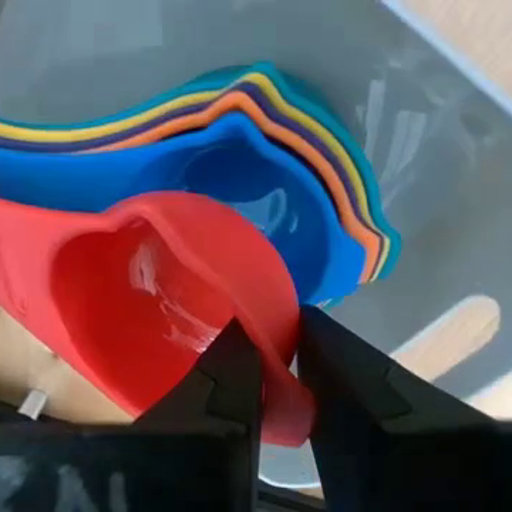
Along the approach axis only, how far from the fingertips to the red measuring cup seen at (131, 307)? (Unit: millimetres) 16 millimeters.
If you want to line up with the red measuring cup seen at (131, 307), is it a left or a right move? Left!
